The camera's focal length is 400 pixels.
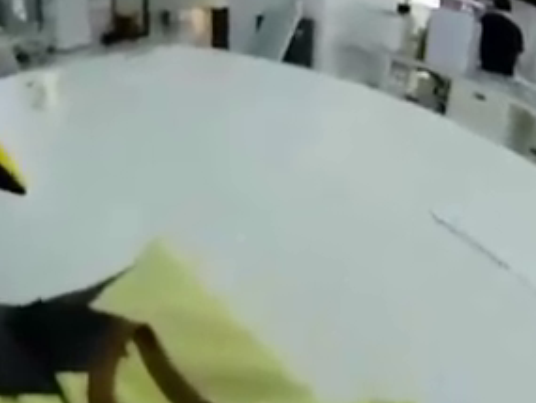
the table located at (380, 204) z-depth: 52.5 centimeters
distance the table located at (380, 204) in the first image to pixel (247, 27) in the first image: 307.1 centimeters
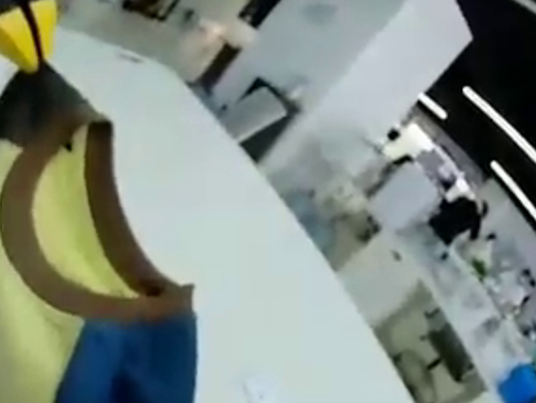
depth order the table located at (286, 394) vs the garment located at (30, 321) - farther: the table
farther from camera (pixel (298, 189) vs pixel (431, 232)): pixel (431, 232)
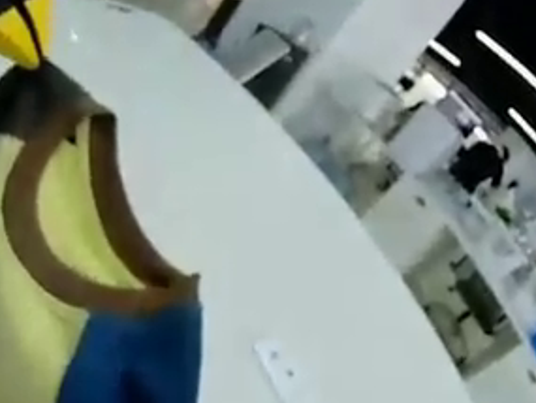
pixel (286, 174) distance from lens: 100.2 centimeters
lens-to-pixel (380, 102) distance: 250.1 centimeters
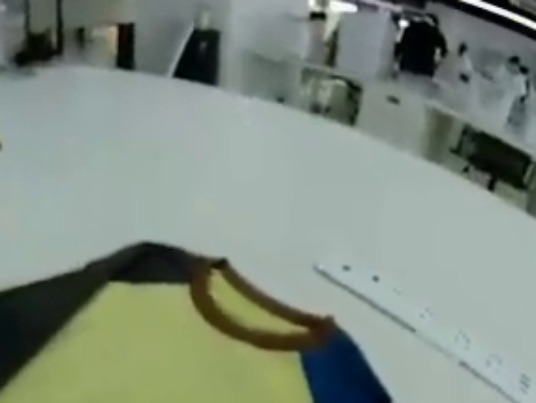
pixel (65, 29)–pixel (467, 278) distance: 702.3 centimeters
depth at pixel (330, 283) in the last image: 39.5 centimeters
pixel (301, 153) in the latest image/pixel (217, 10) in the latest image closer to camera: pixel (301, 153) in the latest image
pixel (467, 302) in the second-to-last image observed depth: 279.5 centimeters
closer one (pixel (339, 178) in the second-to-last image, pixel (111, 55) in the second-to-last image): pixel (111, 55) in the second-to-last image
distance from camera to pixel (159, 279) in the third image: 17.9 centimeters
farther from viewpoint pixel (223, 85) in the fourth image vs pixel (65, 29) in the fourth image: pixel (65, 29) in the fourth image
